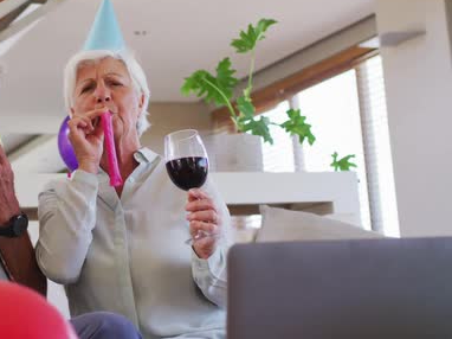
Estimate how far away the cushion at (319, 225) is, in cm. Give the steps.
Endpoints: (256, 237), (385, 237)
Physical size ~ 29.0 cm
Size in the image = 385 - 256 = 129 px
Focal length ~ 900 px
Distance = focal length * physical size / size in the image = 900 * 29.0 / 129 = 202.3 cm
